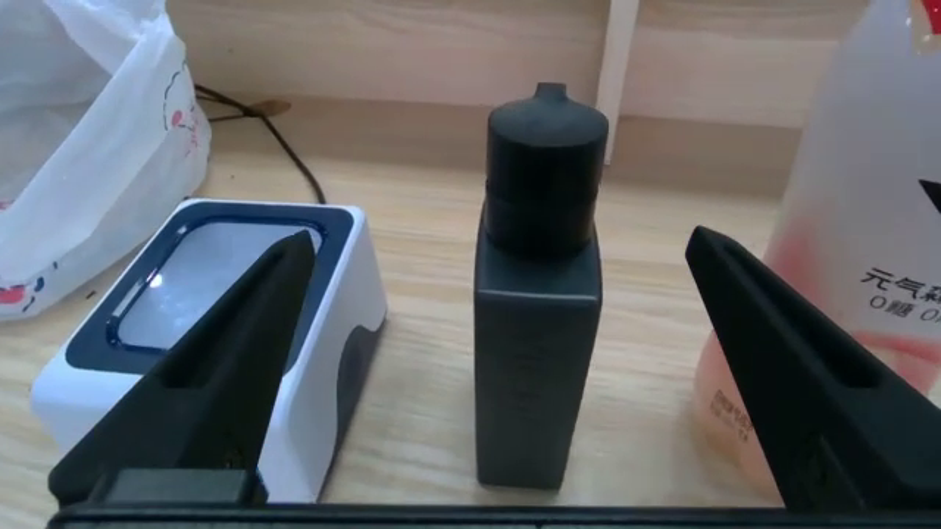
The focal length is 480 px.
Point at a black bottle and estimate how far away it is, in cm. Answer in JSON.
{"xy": [537, 266], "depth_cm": 13.9}
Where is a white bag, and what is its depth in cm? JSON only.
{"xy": [103, 119], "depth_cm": 25.6}
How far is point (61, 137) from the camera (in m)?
0.433
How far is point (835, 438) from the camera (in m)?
0.073
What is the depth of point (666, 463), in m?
0.195
